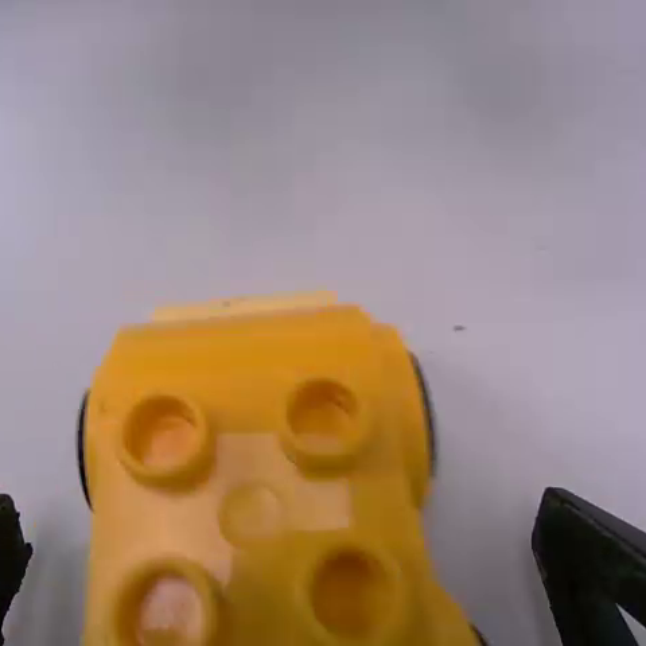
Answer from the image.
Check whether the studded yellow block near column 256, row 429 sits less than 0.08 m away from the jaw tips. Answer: yes
